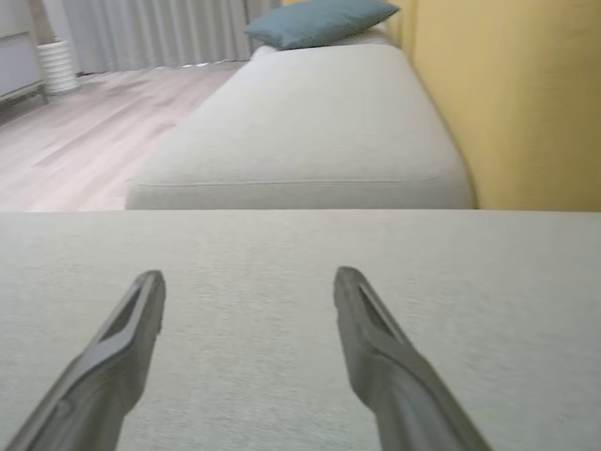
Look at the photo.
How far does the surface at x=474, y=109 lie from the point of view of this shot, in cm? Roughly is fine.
71 cm
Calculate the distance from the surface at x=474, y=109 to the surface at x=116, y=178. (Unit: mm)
1323 mm
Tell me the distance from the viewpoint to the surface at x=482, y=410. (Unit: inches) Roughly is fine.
10 in
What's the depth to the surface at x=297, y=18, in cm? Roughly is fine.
168 cm
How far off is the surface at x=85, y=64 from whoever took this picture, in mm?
3887 mm
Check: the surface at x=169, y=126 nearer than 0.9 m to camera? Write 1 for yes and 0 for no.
0
